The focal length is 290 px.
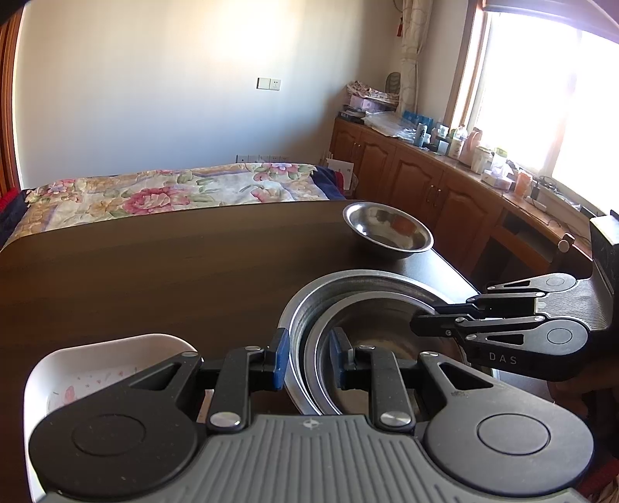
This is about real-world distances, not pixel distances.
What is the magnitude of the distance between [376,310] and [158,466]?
194 mm

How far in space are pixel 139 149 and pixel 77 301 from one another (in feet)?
6.219

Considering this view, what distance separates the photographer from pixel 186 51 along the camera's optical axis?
1351mm

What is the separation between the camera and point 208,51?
1420 mm

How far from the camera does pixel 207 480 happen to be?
0.040 metres

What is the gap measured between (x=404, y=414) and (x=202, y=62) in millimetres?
2117

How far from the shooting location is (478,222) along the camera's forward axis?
1.182 metres

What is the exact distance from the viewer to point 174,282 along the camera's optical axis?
11.06 inches

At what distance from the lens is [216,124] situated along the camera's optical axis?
1775 mm

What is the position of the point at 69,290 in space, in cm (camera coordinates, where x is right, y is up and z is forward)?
(-26.7, -2.6, 23.2)

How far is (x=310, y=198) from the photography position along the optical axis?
1.195m

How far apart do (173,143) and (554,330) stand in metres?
2.148

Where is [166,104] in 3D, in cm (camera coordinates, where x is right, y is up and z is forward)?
(-97.9, 109.9, 152.8)

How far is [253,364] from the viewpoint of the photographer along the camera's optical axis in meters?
0.099

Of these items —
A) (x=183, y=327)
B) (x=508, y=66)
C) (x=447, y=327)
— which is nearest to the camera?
(x=447, y=327)

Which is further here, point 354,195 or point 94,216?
point 354,195

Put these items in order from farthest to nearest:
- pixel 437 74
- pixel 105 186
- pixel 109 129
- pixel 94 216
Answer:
pixel 437 74
pixel 109 129
pixel 105 186
pixel 94 216

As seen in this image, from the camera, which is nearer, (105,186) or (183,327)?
(183,327)

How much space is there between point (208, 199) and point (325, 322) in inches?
38.85

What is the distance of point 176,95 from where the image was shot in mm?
1521

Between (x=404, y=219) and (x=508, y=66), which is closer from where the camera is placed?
(x=404, y=219)

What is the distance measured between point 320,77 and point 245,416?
2324 millimetres

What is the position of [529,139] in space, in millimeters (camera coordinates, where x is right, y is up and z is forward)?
(1321, 778, 1232)
